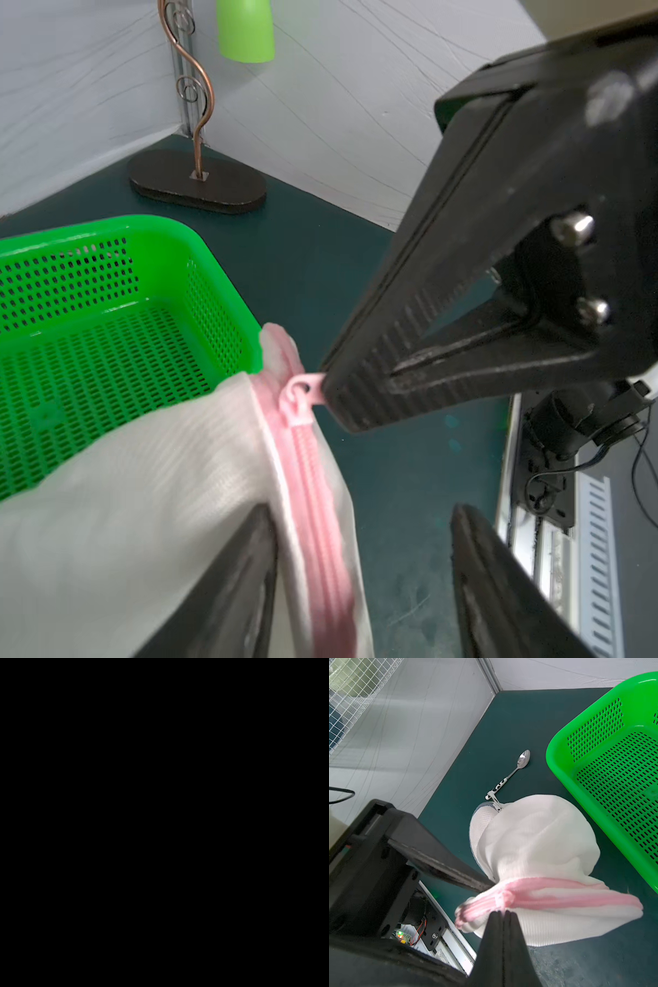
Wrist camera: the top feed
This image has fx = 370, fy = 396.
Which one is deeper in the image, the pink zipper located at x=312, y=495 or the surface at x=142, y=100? Probably the surface at x=142, y=100.
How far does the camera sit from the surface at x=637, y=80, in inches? 2.2 inches or so.
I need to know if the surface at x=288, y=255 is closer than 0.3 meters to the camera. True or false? false
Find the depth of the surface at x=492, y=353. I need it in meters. Somewhere near 0.087 meters.
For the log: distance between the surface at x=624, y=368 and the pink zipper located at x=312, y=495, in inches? roughly 3.1 inches
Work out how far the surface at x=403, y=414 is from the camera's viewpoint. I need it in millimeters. It's 87 millimeters away.
